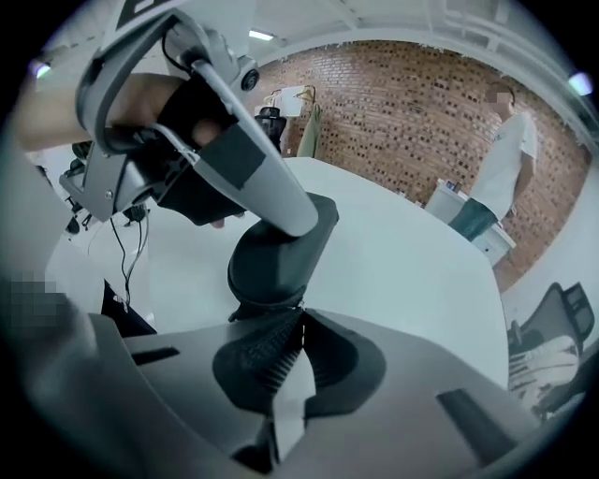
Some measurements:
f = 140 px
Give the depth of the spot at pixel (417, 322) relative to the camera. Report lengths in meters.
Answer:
0.12
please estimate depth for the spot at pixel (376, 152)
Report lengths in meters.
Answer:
1.58
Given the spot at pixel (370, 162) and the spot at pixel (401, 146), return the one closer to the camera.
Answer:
spot at pixel (401, 146)
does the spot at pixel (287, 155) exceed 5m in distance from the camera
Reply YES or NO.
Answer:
NO.
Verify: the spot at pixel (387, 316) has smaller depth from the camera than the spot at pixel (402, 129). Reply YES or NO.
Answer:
YES.
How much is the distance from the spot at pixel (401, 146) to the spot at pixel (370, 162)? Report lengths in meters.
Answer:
0.47
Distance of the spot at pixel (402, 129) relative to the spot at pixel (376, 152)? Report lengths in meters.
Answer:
0.45
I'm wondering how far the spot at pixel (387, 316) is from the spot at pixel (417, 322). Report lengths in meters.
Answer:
0.04
